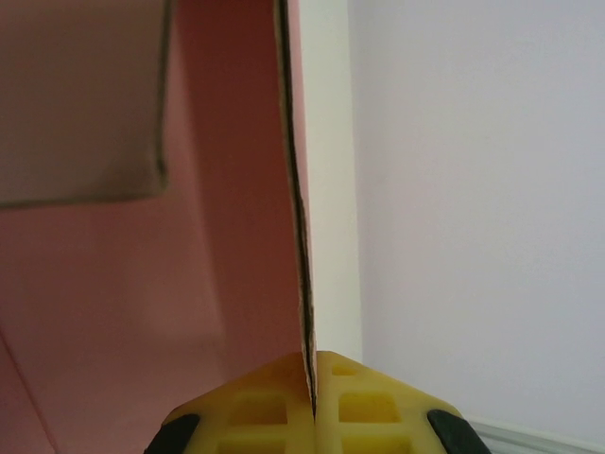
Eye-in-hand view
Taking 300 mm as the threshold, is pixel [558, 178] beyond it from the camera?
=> yes
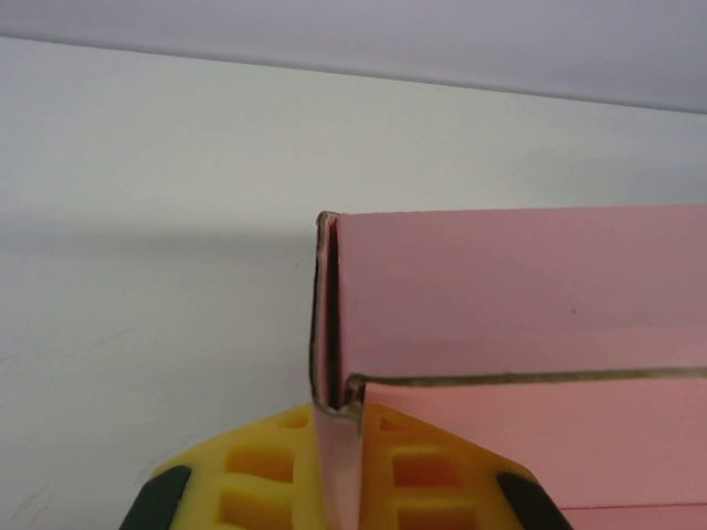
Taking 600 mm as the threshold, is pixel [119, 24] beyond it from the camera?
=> no
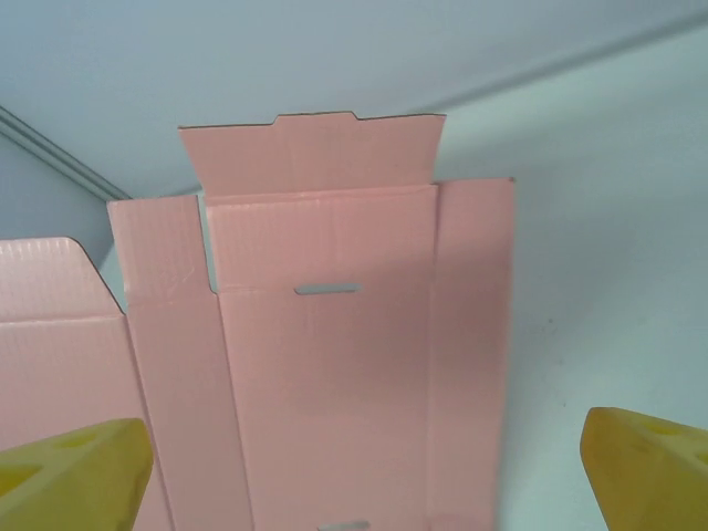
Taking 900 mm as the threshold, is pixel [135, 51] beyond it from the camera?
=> no
